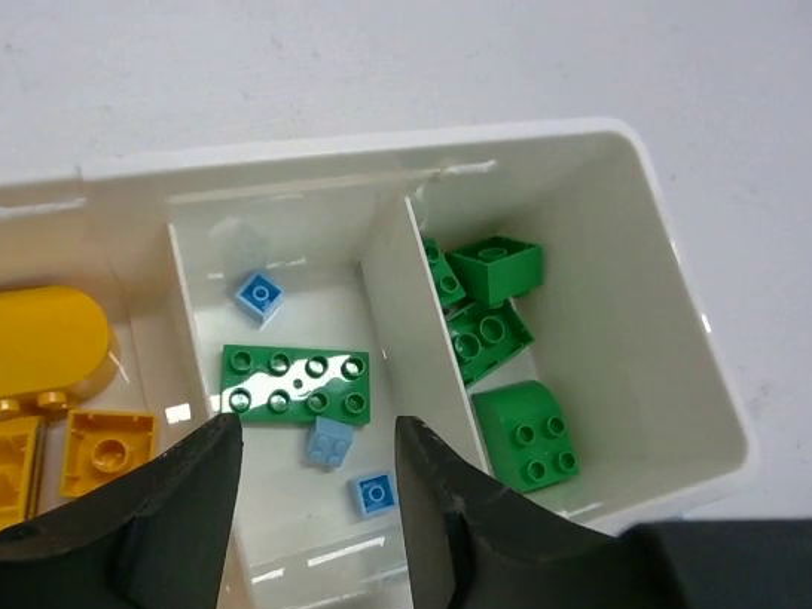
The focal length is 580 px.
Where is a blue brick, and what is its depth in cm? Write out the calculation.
Location: (330, 437)
Edge pixels: (322, 465), (336, 421)
Size in pixels = sqrt((336 - 322)^2 + (465 - 421)^2) = 46 px
Real size: about 2.0 cm
Distance from the camera = focal length * real size / size in pixels = 580 * 2.0 / 46 = 25.2 cm
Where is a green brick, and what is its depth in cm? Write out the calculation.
Location: (271, 385)
Edge pixels: (220, 383), (369, 385)
Size in pixels = sqrt((369 - 220)^2 + (385 - 383)^2) = 149 px
Real size: about 6.3 cm
Distance from the camera = focal length * real size / size in pixels = 580 * 6.3 / 149 = 24.5 cm
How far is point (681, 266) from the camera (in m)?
0.209
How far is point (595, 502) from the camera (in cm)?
20.9
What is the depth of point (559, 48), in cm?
35.0
